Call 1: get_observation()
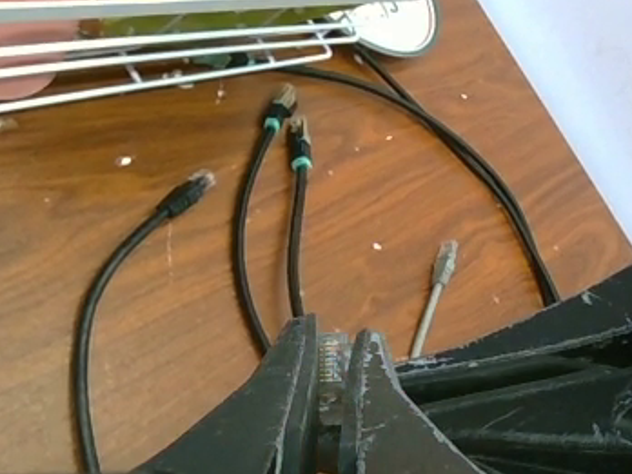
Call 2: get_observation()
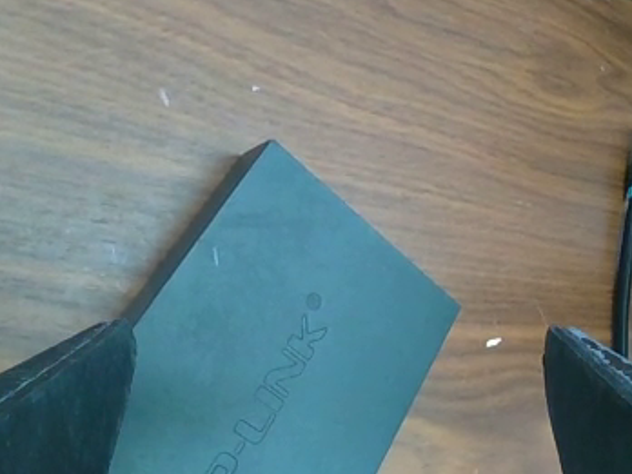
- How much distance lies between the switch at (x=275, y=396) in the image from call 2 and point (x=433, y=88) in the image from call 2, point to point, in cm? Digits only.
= 15.6
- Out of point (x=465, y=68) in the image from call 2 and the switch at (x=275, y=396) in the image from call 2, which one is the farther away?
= point (x=465, y=68) in the image from call 2
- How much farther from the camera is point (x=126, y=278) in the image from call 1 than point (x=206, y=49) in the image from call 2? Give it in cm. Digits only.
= 11.0
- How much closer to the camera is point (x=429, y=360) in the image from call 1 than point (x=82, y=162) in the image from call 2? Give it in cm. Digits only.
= 6.3
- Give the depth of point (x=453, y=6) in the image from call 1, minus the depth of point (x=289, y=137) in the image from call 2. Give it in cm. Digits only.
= 46.7
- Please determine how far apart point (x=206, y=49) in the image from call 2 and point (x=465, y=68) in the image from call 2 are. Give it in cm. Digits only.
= 12.5
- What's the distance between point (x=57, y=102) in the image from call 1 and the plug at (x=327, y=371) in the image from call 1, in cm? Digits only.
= 29.8
